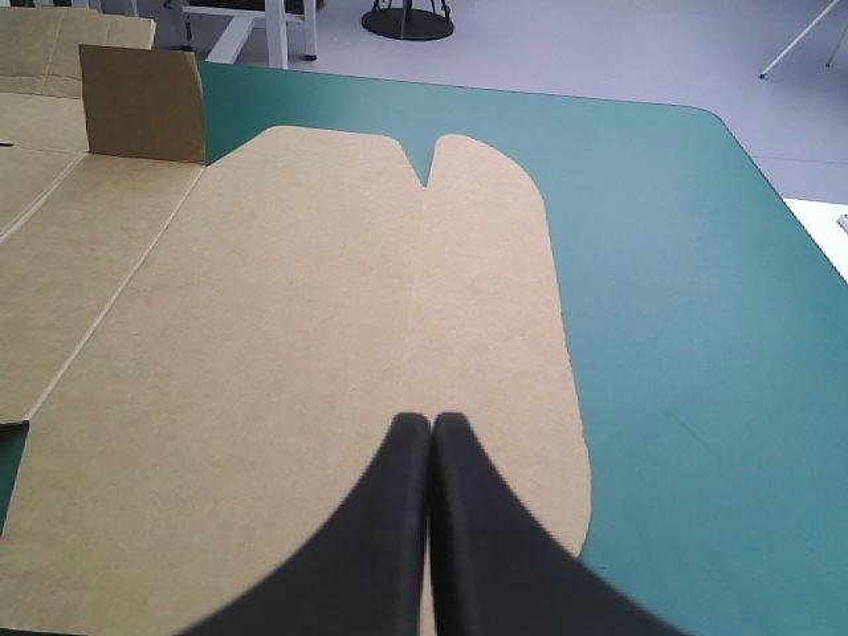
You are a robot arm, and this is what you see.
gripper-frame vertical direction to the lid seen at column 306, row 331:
down
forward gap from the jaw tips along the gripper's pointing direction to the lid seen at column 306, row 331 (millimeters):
249
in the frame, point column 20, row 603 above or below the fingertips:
below
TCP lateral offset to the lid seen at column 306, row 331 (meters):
0.07 to the left
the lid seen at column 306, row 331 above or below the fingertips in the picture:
above
